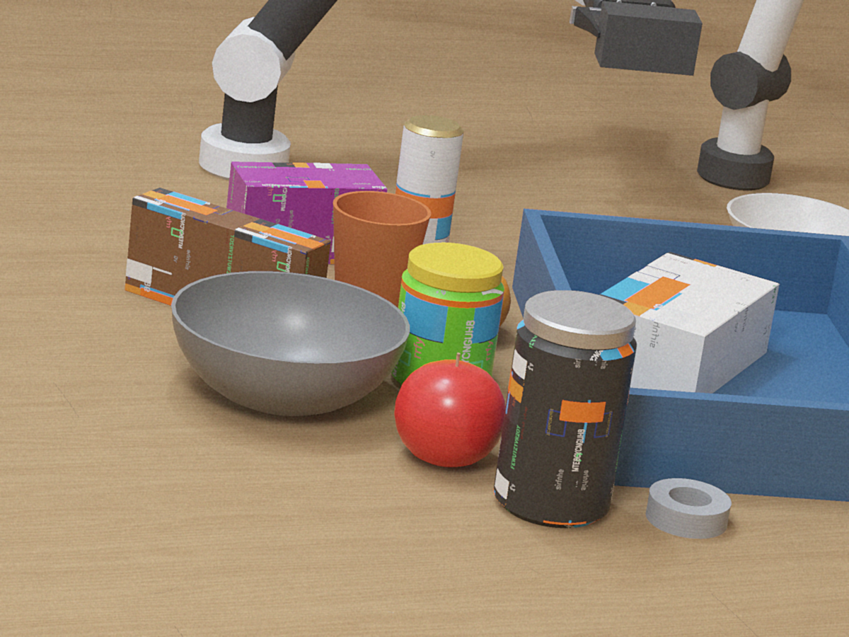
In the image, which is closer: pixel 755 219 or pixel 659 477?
pixel 659 477

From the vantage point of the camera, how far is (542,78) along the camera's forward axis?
2895 mm

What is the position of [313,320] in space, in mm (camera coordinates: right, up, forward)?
(-90, -1, 2023)

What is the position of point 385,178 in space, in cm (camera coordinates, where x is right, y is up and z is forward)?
(-3.9, 13.8, 248.7)

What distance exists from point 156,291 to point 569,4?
4.119 ft

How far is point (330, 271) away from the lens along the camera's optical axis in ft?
7.311

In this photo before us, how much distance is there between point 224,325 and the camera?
6.567 feet

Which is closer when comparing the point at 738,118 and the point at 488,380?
the point at 488,380

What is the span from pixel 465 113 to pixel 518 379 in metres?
0.984

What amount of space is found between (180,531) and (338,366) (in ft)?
0.674

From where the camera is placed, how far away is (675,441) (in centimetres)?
187.3

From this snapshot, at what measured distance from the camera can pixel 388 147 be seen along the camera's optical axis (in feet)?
8.471

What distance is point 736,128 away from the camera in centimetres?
258.3

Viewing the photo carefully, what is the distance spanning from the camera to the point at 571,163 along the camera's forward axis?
260.7 centimetres

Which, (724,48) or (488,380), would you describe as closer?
(488,380)

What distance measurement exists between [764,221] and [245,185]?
0.550 metres

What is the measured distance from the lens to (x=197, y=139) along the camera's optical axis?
2531 mm
